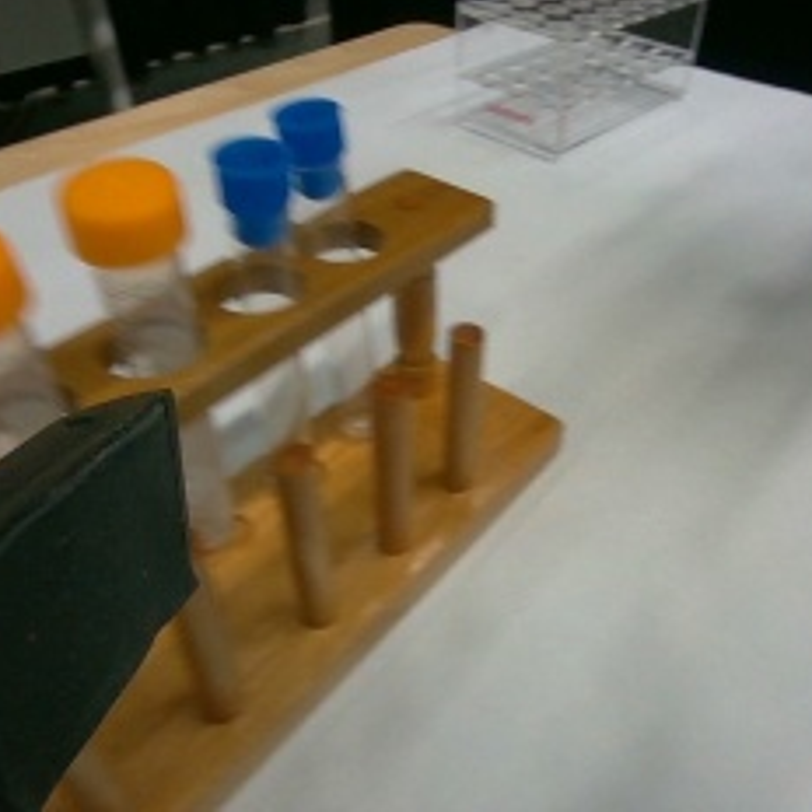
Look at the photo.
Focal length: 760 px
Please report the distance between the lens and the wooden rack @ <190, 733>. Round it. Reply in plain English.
From the viewpoint of this photo, the wooden rack @ <190, 733> is 17 centimeters away.

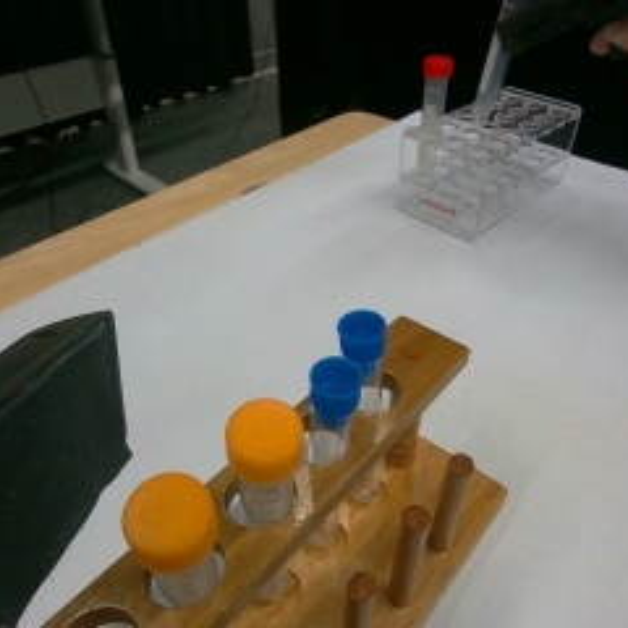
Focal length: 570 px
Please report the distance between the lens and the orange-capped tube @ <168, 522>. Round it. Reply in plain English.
From the viewpoint of this photo, the orange-capped tube @ <168, 522> is 13 centimeters away.

